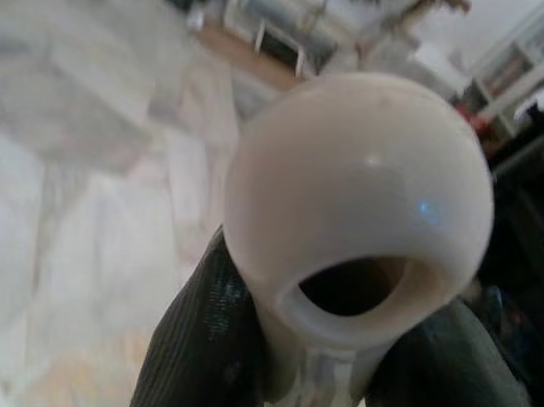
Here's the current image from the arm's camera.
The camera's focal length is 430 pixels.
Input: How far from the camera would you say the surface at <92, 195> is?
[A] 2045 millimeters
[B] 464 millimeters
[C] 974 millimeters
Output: C
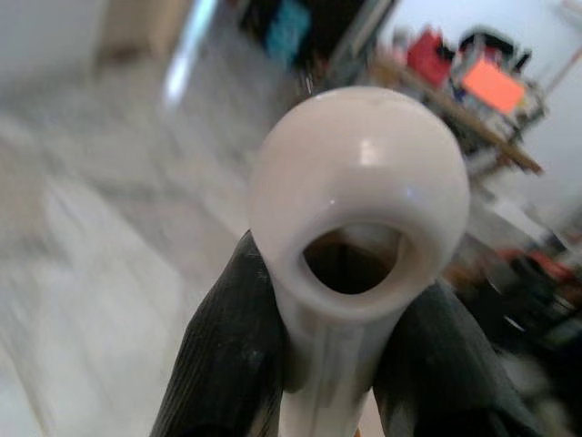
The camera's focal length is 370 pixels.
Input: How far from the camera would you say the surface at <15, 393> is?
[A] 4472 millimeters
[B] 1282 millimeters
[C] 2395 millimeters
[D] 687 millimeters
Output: D
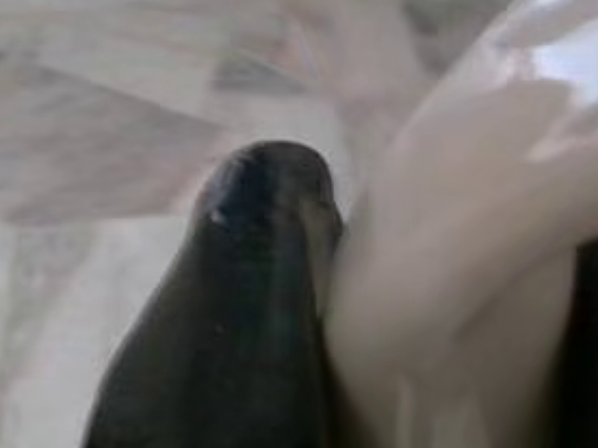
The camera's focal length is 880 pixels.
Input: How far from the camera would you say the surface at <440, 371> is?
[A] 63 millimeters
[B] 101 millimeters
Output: A
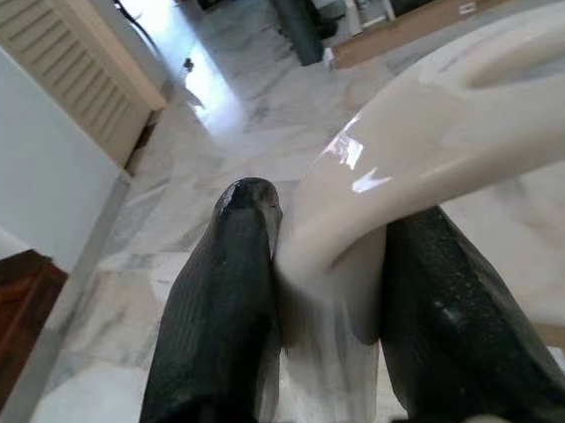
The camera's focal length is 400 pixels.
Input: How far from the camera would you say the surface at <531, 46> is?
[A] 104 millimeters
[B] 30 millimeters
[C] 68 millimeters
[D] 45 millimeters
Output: C
